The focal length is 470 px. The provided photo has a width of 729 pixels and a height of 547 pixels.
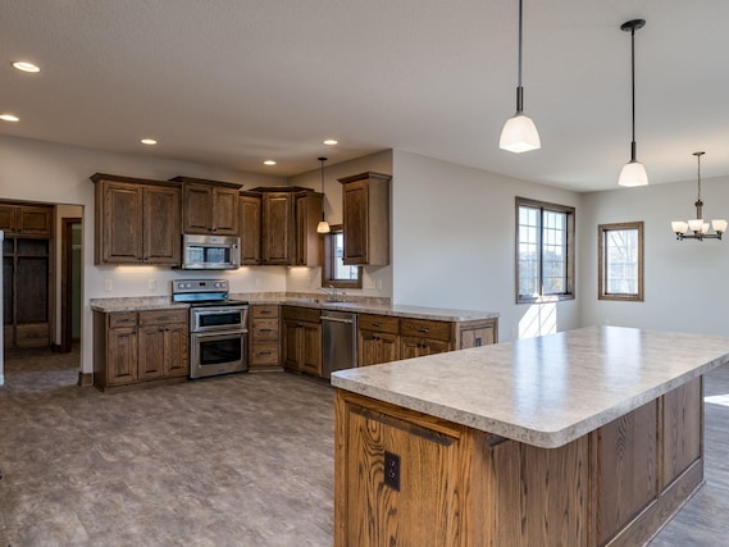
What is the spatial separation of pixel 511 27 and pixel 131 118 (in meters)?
3.38

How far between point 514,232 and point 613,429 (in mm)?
5282

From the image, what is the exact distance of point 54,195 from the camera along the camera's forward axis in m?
5.14

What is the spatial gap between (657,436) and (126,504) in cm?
281

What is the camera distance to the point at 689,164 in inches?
240

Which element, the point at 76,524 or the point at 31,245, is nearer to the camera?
the point at 76,524

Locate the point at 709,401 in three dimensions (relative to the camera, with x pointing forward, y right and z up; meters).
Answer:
(4.70, 3.41, -1.27)

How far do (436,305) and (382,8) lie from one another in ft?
12.7

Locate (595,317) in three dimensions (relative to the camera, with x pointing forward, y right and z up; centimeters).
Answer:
(823, 401, -76)

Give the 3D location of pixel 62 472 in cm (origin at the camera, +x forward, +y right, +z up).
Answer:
(293, -190, -125)

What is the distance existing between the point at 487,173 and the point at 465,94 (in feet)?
9.97

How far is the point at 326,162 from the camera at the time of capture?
19.7ft

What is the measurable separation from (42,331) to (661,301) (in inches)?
391

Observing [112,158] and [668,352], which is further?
[112,158]

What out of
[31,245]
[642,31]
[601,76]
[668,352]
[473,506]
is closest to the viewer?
[473,506]

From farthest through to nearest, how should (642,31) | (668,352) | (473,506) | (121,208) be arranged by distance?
(121,208)
(642,31)
(668,352)
(473,506)

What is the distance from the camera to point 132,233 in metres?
5.30

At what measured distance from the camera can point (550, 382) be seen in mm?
1696

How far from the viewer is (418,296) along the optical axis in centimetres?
563

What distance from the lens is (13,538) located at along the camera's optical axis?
2194mm

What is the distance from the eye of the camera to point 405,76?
3.37m

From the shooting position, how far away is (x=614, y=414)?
140 cm

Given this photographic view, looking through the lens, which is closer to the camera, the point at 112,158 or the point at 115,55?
the point at 115,55
